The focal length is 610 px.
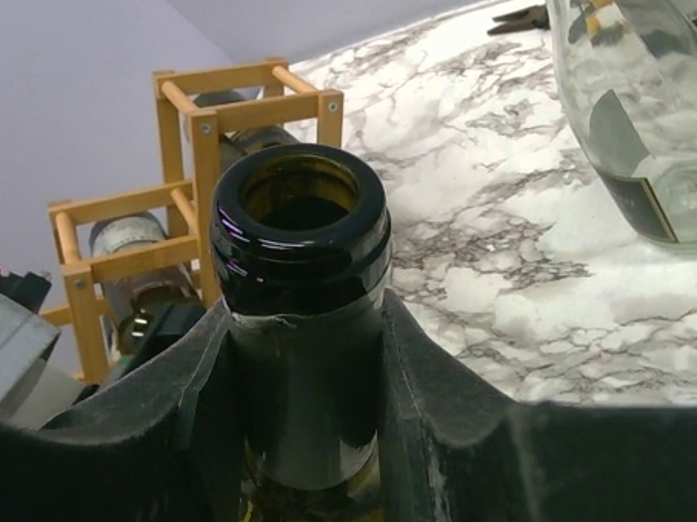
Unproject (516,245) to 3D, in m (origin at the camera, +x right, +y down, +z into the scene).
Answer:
(0.139, -0.013, 0.503)

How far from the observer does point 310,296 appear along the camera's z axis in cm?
10.1

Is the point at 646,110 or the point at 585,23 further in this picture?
the point at 646,110

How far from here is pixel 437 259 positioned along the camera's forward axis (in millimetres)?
549

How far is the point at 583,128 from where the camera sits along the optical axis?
34.2cm

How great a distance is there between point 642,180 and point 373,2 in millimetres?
510

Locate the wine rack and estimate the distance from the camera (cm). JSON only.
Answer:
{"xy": [191, 136], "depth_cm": 43.2}

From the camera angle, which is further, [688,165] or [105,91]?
[105,91]

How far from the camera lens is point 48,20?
0.73m

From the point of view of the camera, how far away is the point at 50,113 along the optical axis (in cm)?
73.2

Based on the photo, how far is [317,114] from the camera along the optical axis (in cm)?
48.3

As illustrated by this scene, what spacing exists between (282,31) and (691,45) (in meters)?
0.66

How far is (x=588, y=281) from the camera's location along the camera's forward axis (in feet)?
1.48

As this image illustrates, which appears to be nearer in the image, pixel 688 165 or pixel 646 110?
pixel 646 110

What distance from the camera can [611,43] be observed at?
289mm

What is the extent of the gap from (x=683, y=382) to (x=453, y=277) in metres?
0.20

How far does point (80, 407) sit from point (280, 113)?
408 mm

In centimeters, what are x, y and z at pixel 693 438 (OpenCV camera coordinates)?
(1.9, 1.0, 3.3)
